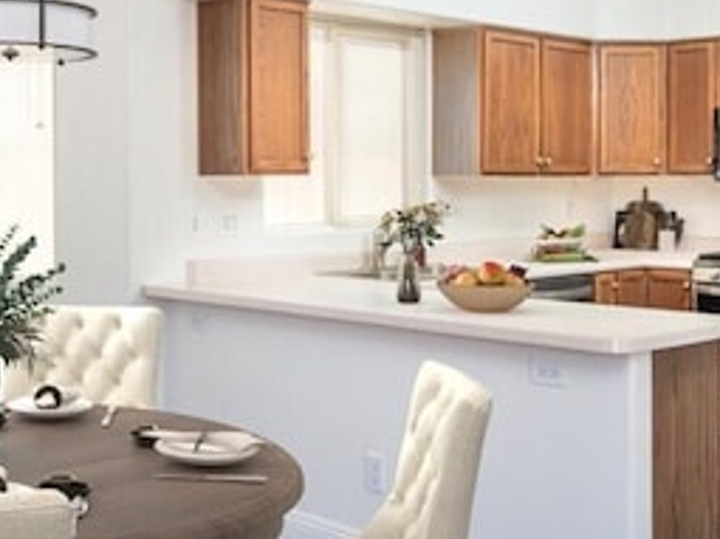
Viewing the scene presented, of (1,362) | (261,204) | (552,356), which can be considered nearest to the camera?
(1,362)

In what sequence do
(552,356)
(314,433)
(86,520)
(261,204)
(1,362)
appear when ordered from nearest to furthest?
(86,520) < (1,362) < (552,356) < (314,433) < (261,204)

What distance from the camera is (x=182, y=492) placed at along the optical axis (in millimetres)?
2321

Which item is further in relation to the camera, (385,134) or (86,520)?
(385,134)

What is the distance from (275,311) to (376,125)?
2.06 metres

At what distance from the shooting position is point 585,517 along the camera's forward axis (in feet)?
11.5

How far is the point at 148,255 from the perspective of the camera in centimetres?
486

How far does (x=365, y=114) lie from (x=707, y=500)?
3011 mm

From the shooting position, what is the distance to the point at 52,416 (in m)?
3.00

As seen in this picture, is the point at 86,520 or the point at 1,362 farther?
the point at 1,362

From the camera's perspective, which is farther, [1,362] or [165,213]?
[165,213]

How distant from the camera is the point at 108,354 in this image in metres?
3.63

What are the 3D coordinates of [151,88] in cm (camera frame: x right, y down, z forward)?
(-88, -76, 486)

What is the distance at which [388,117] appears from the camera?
6.28 meters

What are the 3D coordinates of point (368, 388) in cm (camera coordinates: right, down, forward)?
(2, 42, 414)

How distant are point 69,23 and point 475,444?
139 cm

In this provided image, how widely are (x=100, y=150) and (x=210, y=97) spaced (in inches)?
21.3

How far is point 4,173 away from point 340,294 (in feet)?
4.94

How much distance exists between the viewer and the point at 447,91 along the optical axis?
6335 mm

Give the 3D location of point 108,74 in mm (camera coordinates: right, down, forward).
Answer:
(-1039, -803, 4757)

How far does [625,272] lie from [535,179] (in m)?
0.87

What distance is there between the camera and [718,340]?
367 centimetres

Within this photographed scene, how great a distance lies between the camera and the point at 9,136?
15.6ft
